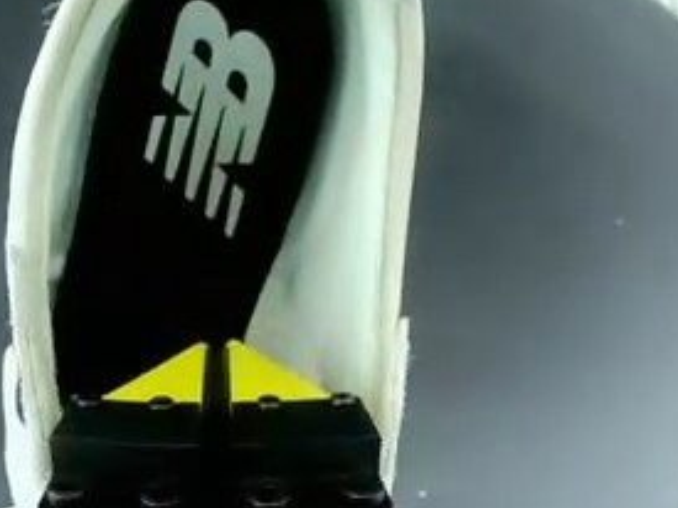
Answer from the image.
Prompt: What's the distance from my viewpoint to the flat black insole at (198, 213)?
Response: 13.3 centimeters, roughly.

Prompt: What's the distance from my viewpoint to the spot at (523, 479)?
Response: 27.8 centimeters, roughly.

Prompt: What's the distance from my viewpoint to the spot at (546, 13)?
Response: 19.5 centimeters, roughly.

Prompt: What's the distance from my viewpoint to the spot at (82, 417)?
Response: 8.0 centimeters, roughly.

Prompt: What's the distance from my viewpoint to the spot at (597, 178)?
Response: 22.7 centimeters, roughly.

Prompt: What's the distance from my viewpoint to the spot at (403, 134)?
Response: 9.7 centimeters, roughly.

